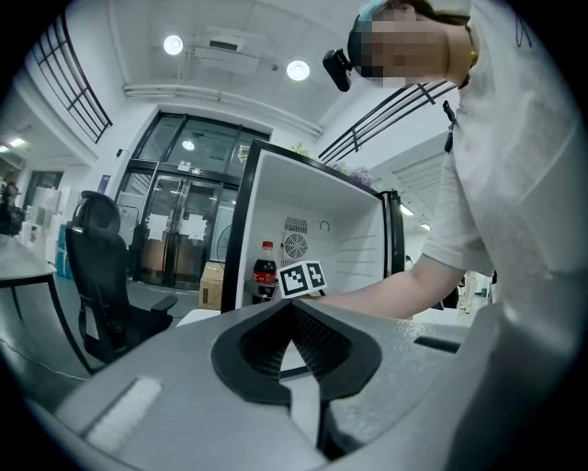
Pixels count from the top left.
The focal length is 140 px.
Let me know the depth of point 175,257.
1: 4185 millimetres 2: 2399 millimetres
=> 2
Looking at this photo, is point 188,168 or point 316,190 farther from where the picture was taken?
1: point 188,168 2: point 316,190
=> 1
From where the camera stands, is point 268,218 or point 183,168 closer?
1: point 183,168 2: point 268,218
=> 2
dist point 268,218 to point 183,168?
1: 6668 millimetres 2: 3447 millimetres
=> 2
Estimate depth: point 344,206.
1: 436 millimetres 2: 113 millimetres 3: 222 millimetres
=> 1
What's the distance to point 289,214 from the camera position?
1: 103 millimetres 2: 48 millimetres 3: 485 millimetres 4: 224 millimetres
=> 3
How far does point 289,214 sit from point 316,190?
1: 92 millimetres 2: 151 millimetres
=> 2
